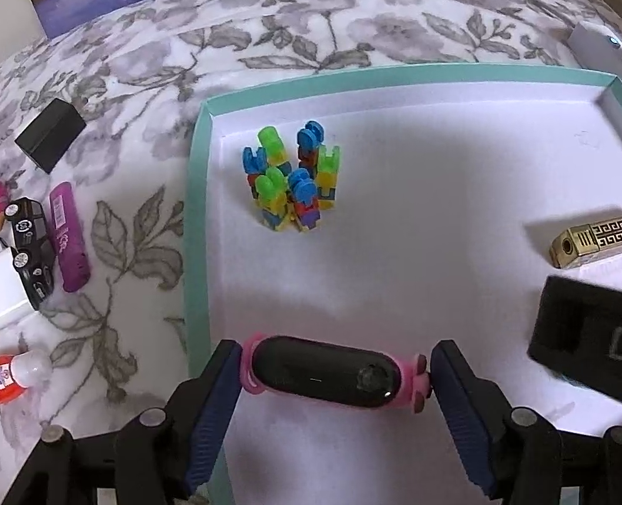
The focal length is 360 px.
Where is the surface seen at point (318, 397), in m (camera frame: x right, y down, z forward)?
(0.002, 0.045, 0.106)

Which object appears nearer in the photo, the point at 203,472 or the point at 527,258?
the point at 203,472

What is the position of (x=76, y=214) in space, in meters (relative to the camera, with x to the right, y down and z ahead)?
(-0.152, -0.024, 0.196)

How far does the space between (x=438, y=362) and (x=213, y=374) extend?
6.7 cm

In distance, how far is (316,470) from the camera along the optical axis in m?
0.130

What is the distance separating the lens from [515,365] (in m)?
0.137

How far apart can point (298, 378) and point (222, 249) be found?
89 millimetres

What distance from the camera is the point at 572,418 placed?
0.400 feet

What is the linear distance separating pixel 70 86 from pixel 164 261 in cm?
20.9

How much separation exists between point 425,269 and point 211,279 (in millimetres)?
99

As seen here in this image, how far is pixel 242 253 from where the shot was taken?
173mm

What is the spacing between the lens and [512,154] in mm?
181

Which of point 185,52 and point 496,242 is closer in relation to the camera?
point 496,242

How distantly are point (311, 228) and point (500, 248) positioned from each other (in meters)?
0.093

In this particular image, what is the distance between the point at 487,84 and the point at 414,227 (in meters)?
0.112

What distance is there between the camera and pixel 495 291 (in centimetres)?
15.1

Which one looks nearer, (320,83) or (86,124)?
(320,83)

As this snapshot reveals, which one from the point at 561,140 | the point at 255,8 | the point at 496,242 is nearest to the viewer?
the point at 496,242

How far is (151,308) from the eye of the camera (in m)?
0.170

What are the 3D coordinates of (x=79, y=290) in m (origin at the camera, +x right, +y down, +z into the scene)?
(-0.135, 0.021, 0.179)

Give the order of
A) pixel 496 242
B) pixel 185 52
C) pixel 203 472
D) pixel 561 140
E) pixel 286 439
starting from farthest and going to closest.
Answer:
1. pixel 185 52
2. pixel 561 140
3. pixel 496 242
4. pixel 286 439
5. pixel 203 472

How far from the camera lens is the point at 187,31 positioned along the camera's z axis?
251mm

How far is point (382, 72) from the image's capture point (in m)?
0.180
